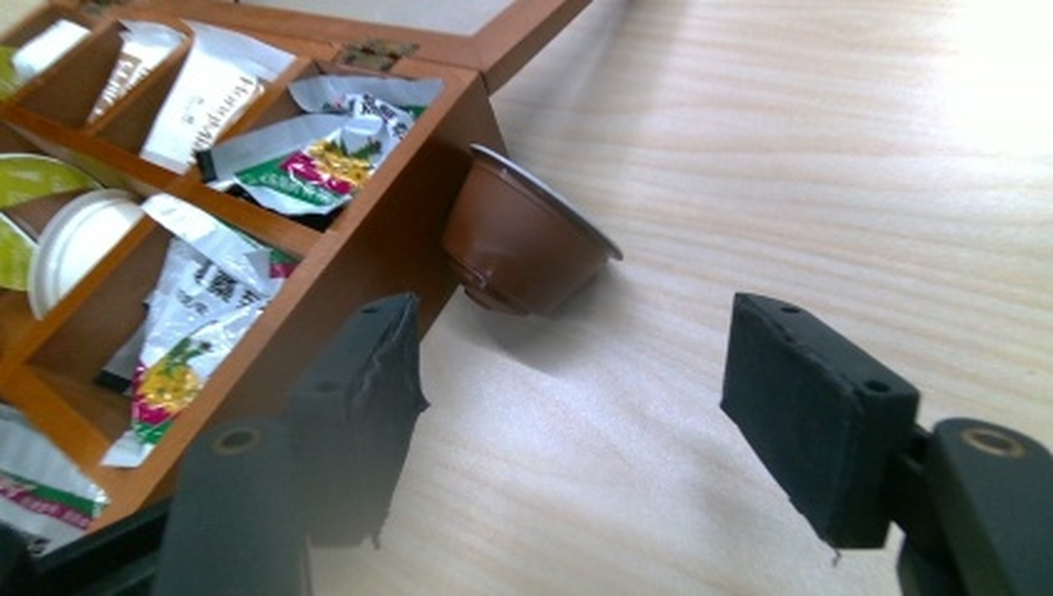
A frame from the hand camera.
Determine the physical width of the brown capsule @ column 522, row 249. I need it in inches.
1.6 in

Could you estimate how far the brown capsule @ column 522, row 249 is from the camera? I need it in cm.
14.1 cm

